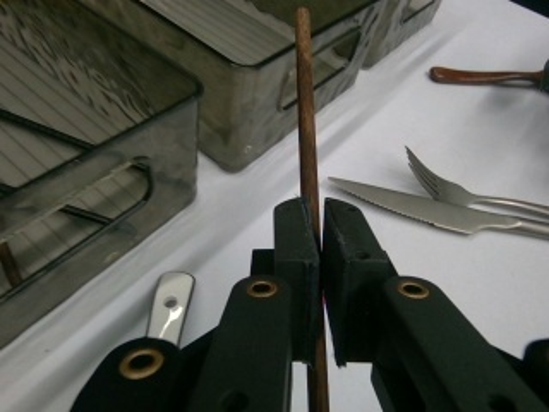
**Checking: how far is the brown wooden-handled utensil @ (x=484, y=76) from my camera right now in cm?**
It's roughly 33.2 cm from the lens.

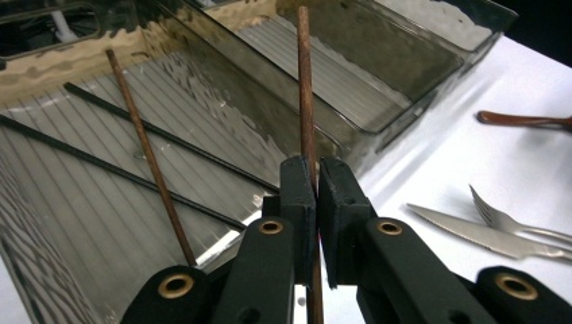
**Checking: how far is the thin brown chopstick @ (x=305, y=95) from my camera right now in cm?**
It's roughly 12.1 cm from the lens.

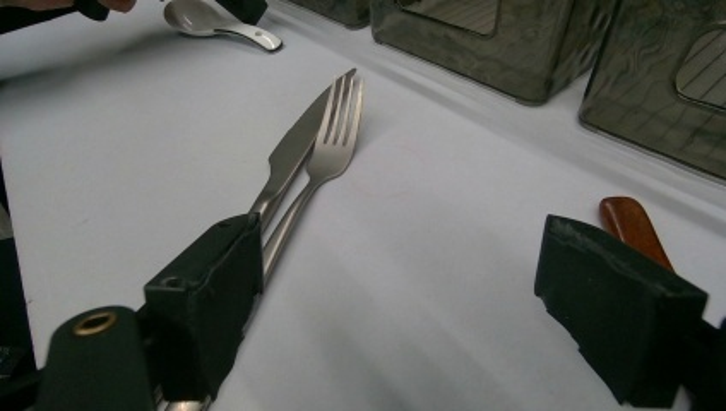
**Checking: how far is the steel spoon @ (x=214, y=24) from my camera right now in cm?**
It's roughly 33.7 cm from the lens.

